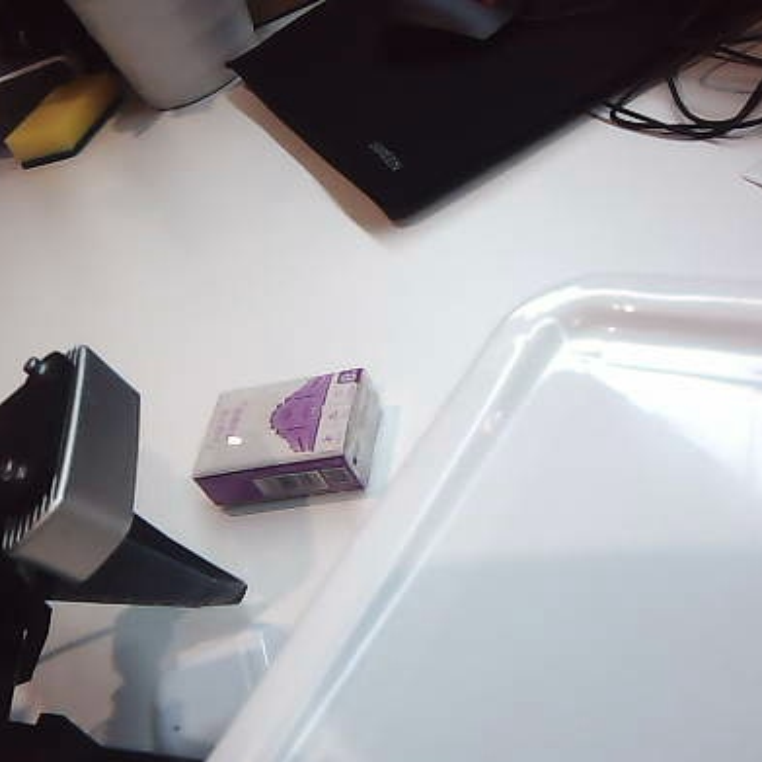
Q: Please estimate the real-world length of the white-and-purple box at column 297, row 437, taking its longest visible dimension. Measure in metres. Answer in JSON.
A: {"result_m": 0.080}
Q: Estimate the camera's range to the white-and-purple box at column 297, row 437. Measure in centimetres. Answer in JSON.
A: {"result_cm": 37.9}
